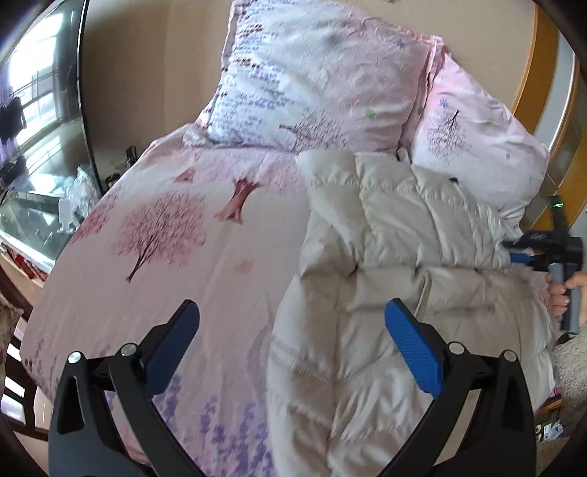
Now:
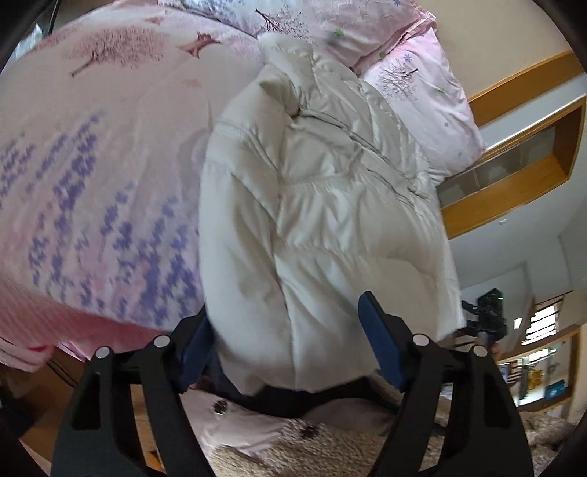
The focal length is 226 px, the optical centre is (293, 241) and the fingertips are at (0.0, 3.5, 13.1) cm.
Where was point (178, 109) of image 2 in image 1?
[237, 310]
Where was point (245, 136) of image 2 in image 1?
[296, 365]
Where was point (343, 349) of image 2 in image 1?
out of view
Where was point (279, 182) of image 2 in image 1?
[335, 387]
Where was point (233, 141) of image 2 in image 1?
[286, 371]
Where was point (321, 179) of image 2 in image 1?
[378, 363]
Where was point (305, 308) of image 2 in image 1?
out of view
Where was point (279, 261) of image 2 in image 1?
[331, 457]
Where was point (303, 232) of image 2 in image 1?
[357, 425]
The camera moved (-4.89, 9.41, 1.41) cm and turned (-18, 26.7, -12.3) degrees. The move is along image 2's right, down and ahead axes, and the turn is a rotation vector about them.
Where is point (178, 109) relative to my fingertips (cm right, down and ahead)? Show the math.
Match in image 1: (237, 310)
Lens distortion: too large to triangulate
Depth by eye ≈ 15.0 cm
Right of the camera ≈ -9.7 cm
Down from the camera ≈ -11.1 cm
Offset = (right, down, depth) - fingertips = (-9.7, -11.1, 15.0) - (0.0, 3.5, 13.1) = (-9.7, -14.6, 1.9) cm
Would closing now pinch that exact spot? no
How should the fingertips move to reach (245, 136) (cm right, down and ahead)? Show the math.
Match in image 1: (296, 365)
Lens distortion: too large to triangulate
Depth by eye ≈ 12.8 cm
Right of the camera ≈ -3.0 cm
Down from the camera ≈ -6.5 cm
Offset = (right, down, depth) - fingertips = (-3.0, -6.5, 12.8) - (0.0, 3.5, 13.1) = (-3.0, -10.0, -0.3) cm
Would closing now pinch that exact spot? no
